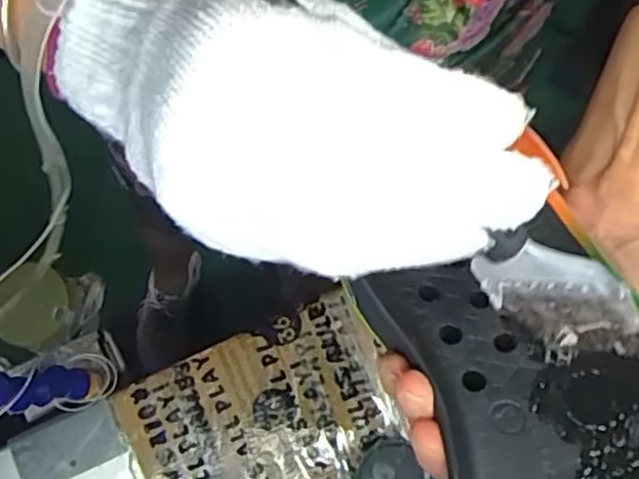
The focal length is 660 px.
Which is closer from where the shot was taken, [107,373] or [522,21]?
[522,21]

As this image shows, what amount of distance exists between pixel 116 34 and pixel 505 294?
0.517 feet

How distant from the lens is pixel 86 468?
498 mm

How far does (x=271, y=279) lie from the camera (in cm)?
134.6

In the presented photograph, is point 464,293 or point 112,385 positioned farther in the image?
point 112,385

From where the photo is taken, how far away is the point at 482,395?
0.229 m

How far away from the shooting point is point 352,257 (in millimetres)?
193

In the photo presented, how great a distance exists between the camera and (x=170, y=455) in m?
0.508

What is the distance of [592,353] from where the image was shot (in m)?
0.231

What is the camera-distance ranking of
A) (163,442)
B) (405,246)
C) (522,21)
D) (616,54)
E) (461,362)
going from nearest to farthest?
1. (405,246)
2. (461,362)
3. (616,54)
4. (522,21)
5. (163,442)

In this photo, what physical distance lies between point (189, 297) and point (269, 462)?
78.2 cm

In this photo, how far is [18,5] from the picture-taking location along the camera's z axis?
238mm

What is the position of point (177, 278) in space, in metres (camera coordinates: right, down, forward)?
(-0.266, 0.074, 1.217)

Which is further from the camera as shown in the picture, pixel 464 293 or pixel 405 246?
pixel 464 293

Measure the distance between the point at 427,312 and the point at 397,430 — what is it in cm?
30.0

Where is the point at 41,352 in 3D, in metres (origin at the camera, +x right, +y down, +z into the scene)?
(-0.243, 0.099, 0.555)

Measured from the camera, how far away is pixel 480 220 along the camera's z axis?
0.668 feet

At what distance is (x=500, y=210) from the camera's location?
8.02 inches

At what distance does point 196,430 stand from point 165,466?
3.7 centimetres

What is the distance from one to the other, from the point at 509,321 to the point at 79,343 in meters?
0.450

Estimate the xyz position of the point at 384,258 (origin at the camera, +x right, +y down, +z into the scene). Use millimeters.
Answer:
(18, 6, 197)

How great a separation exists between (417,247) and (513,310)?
2.32 inches

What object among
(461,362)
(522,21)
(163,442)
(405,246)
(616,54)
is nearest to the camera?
(405,246)
